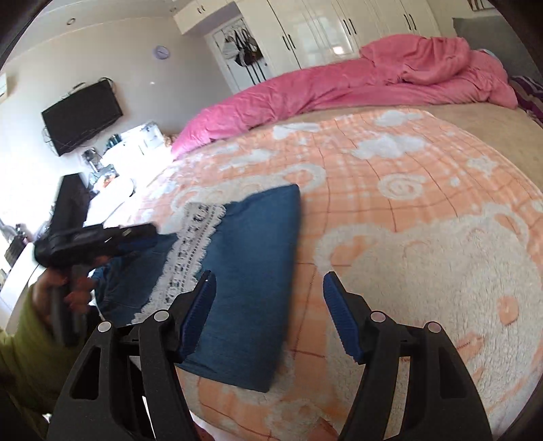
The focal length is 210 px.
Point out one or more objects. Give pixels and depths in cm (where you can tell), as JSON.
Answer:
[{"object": "orange bear blanket", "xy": [424, 190], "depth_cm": 19.9}, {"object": "white lace hem", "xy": [190, 244]}, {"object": "TV", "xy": [81, 116]}, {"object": "pink duvet", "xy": [339, 84], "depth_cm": 62.3}, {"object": "blue denim pants", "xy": [250, 268], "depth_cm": 19.2}]

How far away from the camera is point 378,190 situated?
23.4 centimetres

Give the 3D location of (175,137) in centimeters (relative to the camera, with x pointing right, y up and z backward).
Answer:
(-91.0, 81.7, -173.6)

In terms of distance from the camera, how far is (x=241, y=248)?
0.716 ft

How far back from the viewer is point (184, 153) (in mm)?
1034

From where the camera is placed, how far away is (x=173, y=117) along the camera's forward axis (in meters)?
2.06

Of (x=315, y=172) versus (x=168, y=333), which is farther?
(x=315, y=172)

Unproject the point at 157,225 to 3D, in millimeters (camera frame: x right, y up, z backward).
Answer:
(-250, -7, -418)

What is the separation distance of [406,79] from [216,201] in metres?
0.71

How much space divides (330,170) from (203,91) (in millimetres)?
3011

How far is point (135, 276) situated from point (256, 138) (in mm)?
534

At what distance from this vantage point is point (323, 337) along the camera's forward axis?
0.416ft

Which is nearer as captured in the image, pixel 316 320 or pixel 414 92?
pixel 316 320

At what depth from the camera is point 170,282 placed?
0.696ft

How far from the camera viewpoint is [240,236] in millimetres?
232

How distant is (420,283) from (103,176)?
5.909 feet

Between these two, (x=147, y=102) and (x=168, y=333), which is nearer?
(x=168, y=333)

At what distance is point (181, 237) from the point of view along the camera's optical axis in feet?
0.85
